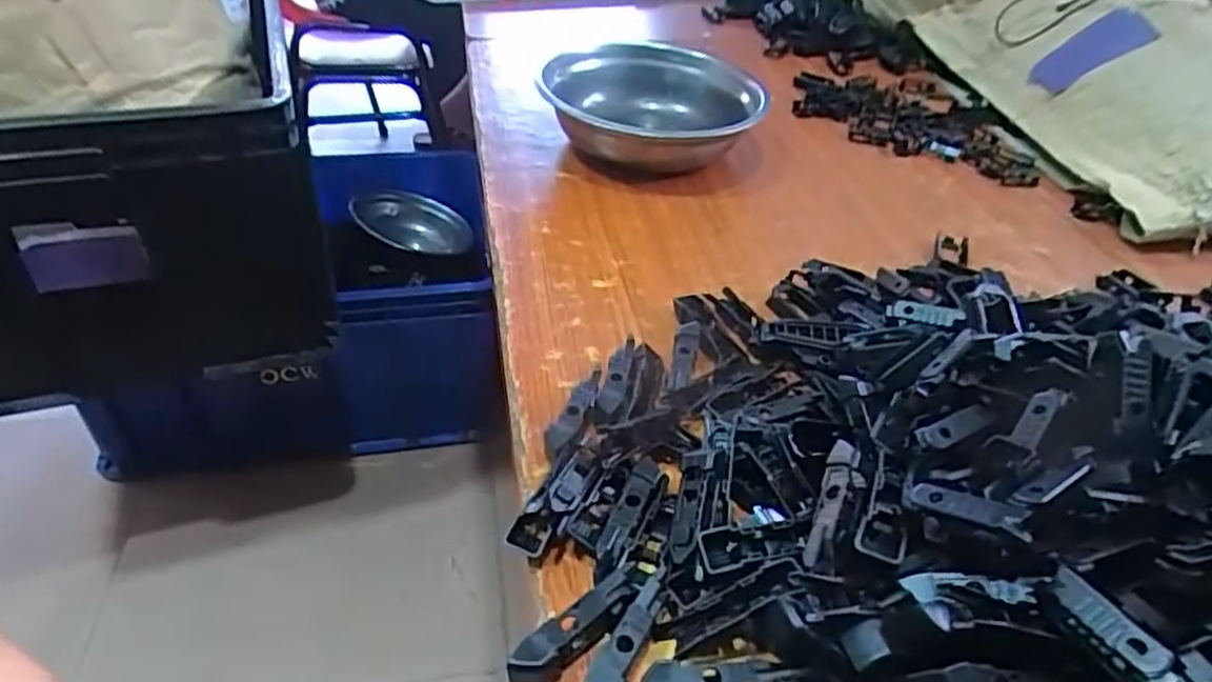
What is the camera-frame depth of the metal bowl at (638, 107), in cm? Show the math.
Edges: (538, 73), (760, 121)
Actual span parallel to the image plane ≈ 20.9 cm
Span in the image = √((760 - 538)² + (121 - 73)²) = 227 px
Focal length ≈ 730 px
Distance = focal length · actual span / span in the image = 730 · 20.9 / 227 = 67.2 cm
